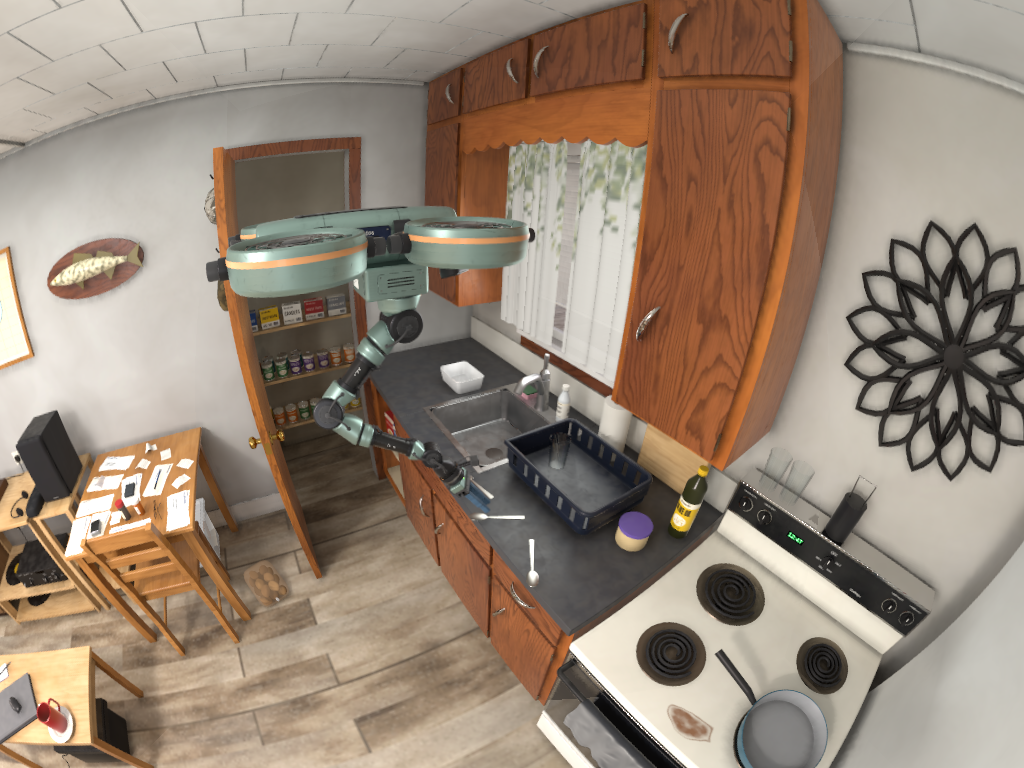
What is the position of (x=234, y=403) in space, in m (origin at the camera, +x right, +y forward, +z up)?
(-1.504, 1.829, -0.106)

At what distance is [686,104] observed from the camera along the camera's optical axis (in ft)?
2.285

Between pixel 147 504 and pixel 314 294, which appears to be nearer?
pixel 147 504

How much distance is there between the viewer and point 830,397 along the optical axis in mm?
870

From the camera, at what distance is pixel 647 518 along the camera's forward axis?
1132 mm

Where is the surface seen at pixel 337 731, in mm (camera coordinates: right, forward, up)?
(-728, 1127, -1450)

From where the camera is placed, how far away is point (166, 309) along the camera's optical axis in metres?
1.427

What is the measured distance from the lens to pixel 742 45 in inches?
20.76

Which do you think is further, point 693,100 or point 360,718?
point 360,718

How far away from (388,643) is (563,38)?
8.129 feet

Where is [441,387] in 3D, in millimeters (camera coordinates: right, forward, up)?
(-341, 1932, -17)

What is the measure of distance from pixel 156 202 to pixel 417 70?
4.479 ft

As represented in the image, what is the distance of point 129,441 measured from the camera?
4.893ft

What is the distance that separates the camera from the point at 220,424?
1817 millimetres

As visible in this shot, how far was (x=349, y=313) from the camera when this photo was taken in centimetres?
242.3

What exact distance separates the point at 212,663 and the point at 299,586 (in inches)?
26.54

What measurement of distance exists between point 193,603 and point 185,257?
180.6 cm

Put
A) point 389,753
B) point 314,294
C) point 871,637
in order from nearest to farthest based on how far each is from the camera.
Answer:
point 871,637 < point 389,753 < point 314,294

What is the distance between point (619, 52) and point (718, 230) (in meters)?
0.560

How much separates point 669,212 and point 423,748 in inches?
79.86

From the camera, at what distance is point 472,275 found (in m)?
1.865

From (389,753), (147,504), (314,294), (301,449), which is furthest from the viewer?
(301,449)
